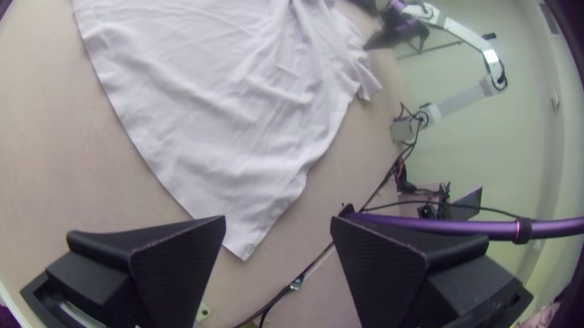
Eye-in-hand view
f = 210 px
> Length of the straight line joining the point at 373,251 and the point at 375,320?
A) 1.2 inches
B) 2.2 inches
A) 1.2 inches
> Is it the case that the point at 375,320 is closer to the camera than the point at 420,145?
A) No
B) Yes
B) Yes
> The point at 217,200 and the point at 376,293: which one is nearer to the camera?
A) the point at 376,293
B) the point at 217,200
A) the point at 376,293
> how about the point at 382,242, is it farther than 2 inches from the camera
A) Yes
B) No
A) Yes
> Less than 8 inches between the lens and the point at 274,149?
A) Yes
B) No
B) No
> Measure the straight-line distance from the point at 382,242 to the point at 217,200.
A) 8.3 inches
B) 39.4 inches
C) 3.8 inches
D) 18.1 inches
A) 8.3 inches
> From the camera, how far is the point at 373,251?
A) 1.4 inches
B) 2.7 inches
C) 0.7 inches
B) 2.7 inches
